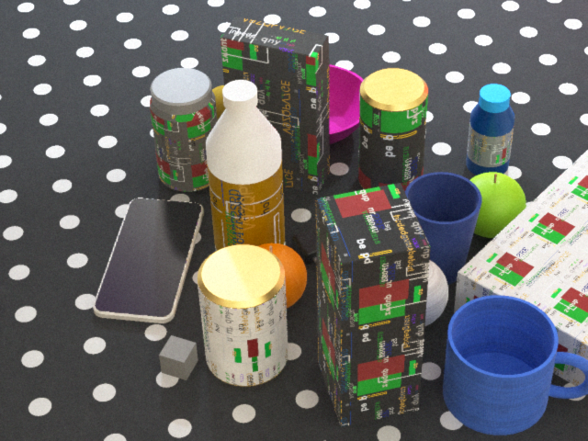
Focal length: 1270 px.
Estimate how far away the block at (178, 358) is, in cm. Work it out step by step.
Real size ≈ 3.4 cm
Edge pixels: (173, 376), (184, 339)
Apparent size = sqrt((184 - 173)^2 + (376 - 339)^2) = 39 px
Distance = focal length * real size / apparent size = 1270 * 3.4 / 39 = 110.7 cm
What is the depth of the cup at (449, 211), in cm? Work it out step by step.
Real size ≈ 8.3 cm
Edge pixels: (435, 173), (466, 257)
Apparent size = sqrt((466 - 435)^2 + (257 - 173)^2) = 90 px
Distance = focal length * real size / apparent size = 1270 * 8.3 / 90 = 117.1 cm
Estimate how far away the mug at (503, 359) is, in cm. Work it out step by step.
Real size ≈ 11.5 cm
Edge pixels: (469, 301), (538, 419)
Apparent size = sqrt((538 - 469)^2 + (419 - 301)^2) = 137 px
Distance = focal length * real size / apparent size = 1270 * 11.5 / 137 = 106.6 cm
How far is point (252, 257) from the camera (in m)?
1.079
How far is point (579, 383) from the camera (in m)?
1.104
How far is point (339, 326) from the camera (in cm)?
100.0
